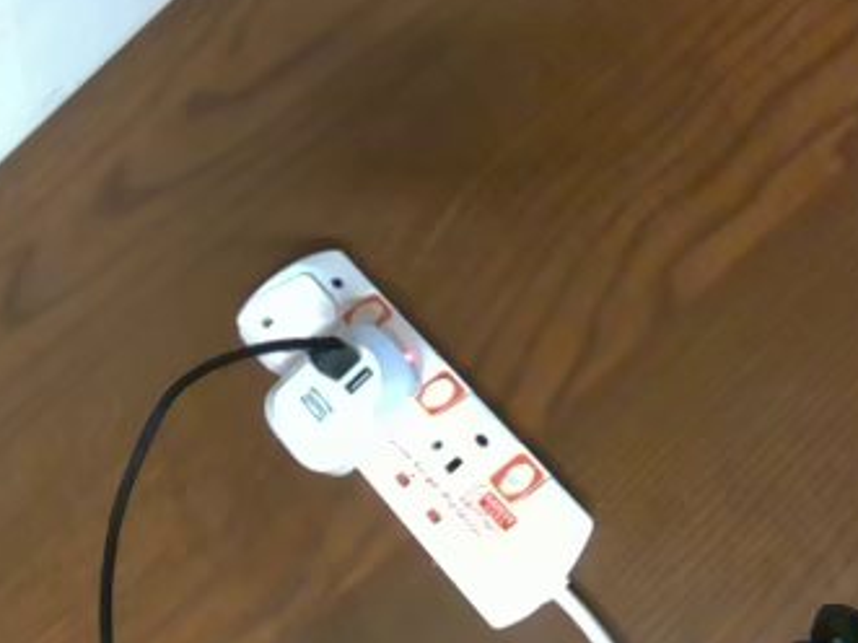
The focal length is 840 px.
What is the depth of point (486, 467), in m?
0.388
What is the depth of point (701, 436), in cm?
39.0
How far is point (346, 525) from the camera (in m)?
0.427
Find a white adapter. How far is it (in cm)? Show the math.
Pixel: (379, 410)
Endpoints: (257, 291), (553, 597)
Size in the image = √((553 - 257)² + (597 - 291)²) = 426 px
Real size ≈ 20.7 cm
Distance from the camera = focal length × real size / size in the image = 840 × 20.7 / 426 = 40.8 cm
